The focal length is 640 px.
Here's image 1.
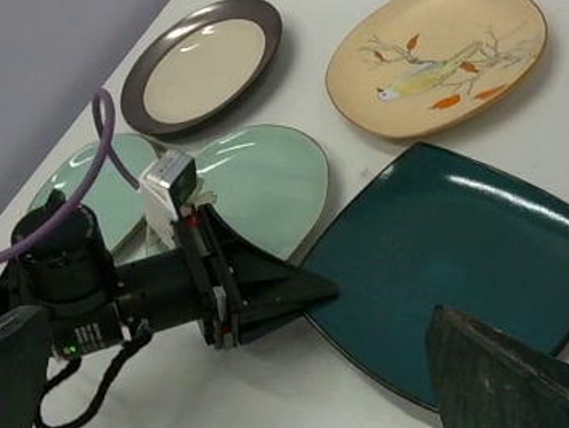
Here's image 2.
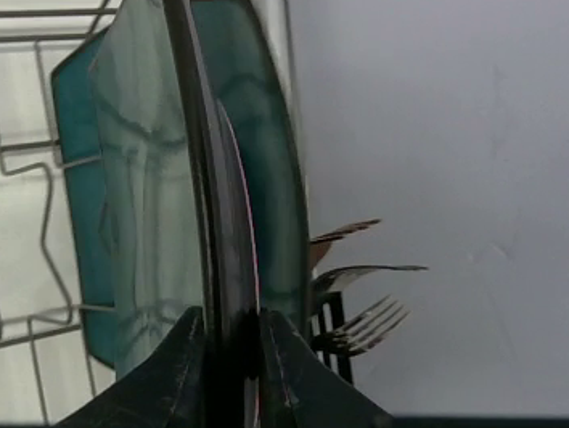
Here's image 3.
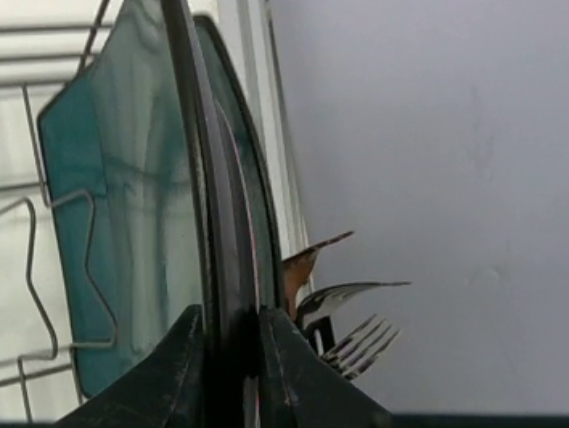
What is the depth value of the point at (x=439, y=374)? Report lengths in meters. 0.39
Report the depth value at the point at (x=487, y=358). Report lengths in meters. 0.35
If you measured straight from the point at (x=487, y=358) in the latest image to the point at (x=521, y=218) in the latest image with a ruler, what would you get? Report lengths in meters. 0.08
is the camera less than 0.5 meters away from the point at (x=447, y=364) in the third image yes
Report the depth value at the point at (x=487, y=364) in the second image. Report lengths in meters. 0.37
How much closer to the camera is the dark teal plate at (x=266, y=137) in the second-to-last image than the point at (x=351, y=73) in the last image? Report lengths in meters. 0.21
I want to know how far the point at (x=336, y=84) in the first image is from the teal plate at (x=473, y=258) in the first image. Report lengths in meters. 0.25
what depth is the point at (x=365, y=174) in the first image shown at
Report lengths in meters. 0.58
